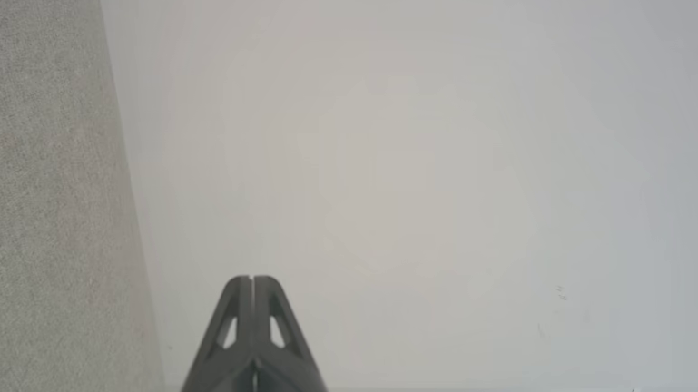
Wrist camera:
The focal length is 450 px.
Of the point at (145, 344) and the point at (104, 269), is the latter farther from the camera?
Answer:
No.
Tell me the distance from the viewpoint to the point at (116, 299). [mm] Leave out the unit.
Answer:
320
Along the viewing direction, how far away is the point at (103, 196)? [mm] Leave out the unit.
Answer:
299
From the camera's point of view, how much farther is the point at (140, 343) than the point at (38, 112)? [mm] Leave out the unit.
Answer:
167
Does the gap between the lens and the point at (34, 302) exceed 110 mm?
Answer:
Yes.
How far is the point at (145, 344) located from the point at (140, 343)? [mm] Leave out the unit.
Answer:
20
